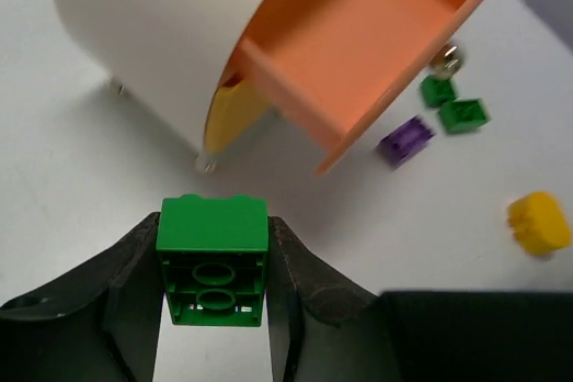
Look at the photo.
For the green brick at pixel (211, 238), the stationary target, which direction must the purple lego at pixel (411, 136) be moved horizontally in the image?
left
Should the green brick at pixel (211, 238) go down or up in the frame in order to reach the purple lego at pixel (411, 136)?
up
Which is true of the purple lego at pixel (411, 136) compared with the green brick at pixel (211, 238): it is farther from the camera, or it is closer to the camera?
farther
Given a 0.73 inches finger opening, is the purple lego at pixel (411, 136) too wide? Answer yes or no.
Yes
